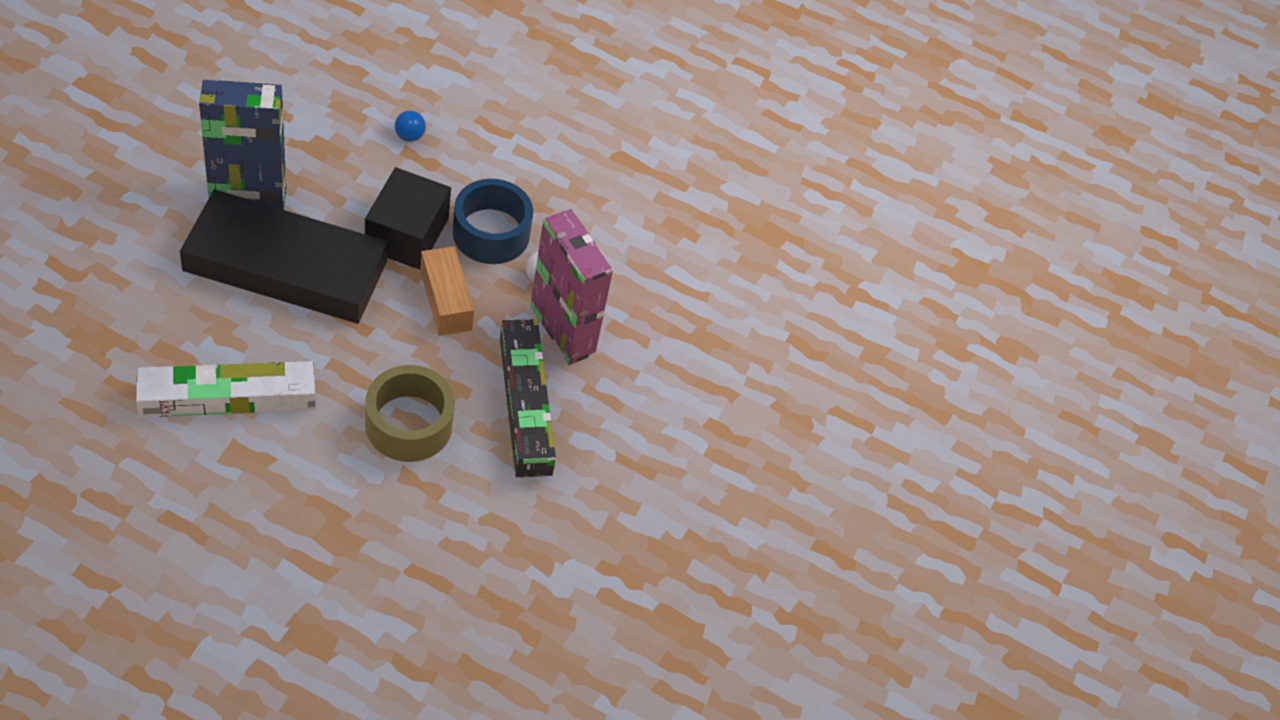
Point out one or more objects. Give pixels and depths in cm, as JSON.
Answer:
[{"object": "box", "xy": [225, 389], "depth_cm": 191.8}, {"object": "ball", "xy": [410, 126], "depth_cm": 217.2}]

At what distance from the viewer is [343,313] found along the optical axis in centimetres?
202.4

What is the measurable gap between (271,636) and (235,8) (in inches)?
35.86

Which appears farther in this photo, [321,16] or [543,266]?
[321,16]

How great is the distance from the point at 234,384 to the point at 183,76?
1.647 feet

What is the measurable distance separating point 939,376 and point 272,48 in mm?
956

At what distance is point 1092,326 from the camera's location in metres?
2.188

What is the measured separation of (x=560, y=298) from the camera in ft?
6.521

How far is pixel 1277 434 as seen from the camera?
6.995ft

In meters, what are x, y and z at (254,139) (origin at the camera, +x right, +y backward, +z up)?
(-0.445, -2.001, 0.254)

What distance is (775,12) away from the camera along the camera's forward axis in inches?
95.68

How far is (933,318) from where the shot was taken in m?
2.160

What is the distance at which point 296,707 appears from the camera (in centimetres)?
175.9

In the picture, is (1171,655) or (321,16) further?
(321,16)

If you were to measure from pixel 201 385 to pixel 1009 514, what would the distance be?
930mm

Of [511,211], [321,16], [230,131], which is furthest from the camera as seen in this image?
[321,16]

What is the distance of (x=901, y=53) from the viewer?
2.419 meters

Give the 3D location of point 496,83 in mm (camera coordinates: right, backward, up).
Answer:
(-189, -2280, 363)
